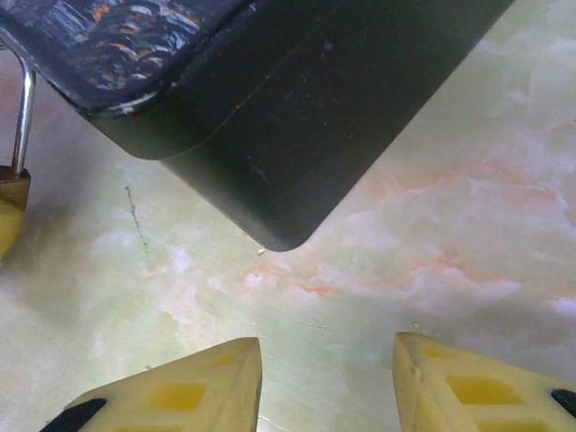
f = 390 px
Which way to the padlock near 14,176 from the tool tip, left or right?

left

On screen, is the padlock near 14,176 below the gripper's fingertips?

no

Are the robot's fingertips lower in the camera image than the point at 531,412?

no

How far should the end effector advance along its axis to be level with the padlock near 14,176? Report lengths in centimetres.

7.8

